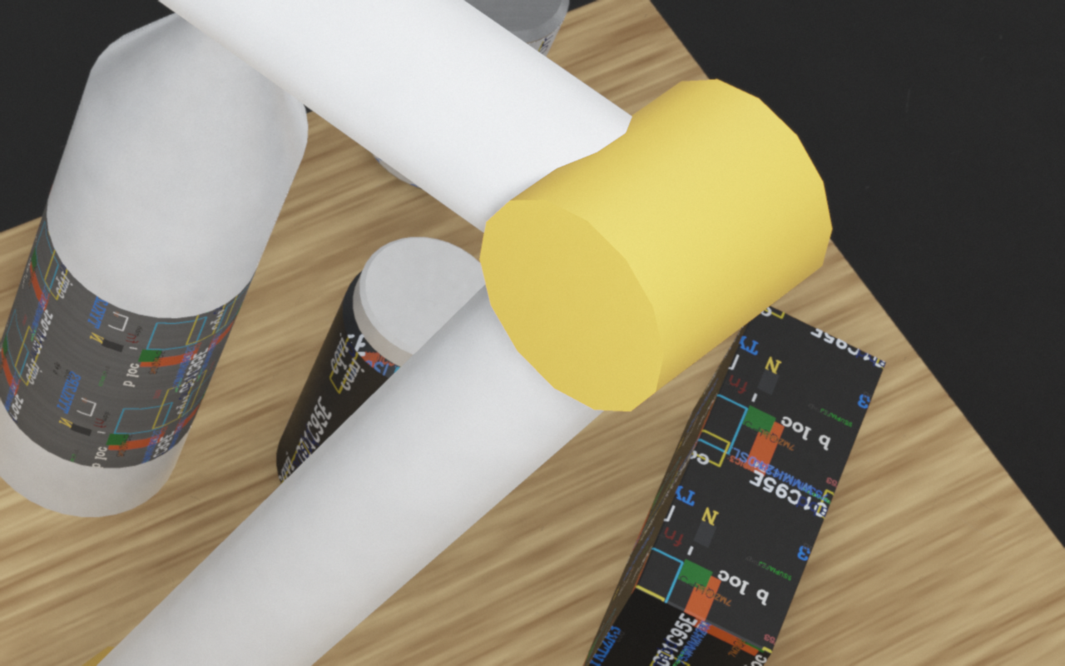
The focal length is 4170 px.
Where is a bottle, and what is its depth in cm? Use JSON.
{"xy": [141, 266], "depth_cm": 162.2}
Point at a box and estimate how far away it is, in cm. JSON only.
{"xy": [740, 501], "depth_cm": 175.6}
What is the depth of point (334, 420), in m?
1.743
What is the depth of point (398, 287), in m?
1.705
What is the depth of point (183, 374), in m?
1.694
